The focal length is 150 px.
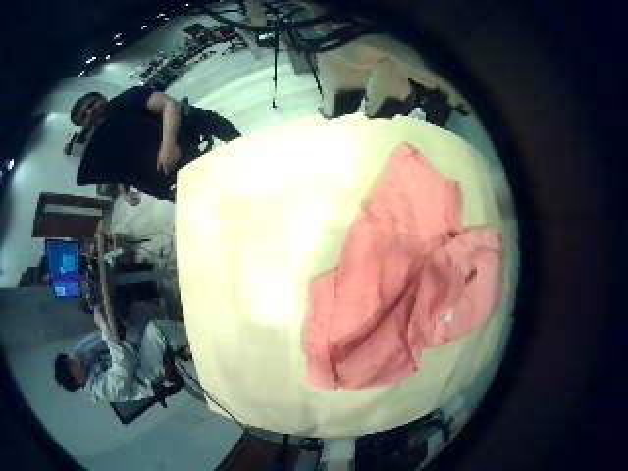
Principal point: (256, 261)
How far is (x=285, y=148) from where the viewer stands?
228mm

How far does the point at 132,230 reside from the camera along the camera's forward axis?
200.6 centimetres

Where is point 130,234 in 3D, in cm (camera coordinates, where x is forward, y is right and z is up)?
(204.3, -220.4, 46.7)

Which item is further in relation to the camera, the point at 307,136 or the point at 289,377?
the point at 289,377

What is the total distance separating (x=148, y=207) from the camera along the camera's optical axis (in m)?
1.776

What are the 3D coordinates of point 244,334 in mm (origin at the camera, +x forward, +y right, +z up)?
(276, -25, -148)

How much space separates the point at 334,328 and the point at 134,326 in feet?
4.514

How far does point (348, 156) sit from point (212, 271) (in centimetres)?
33.6

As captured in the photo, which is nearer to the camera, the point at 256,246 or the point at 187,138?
the point at 256,246

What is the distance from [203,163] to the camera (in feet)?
1.009

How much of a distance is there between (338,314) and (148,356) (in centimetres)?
117.0

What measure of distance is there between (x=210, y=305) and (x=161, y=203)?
1927mm

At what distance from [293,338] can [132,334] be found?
1.297 m

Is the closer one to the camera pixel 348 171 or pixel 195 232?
pixel 348 171

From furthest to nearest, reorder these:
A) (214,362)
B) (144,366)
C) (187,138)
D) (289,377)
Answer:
(144,366) → (187,138) → (214,362) → (289,377)

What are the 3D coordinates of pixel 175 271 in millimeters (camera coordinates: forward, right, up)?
(1126, -674, -89)

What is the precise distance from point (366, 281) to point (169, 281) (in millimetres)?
1765

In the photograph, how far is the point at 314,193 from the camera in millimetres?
214

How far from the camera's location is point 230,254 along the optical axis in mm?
281

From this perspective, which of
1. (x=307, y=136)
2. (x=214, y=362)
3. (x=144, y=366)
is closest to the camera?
(x=307, y=136)

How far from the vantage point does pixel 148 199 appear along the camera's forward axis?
1.786 meters

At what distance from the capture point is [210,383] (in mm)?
330

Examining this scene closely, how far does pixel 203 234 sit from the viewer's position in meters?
0.308
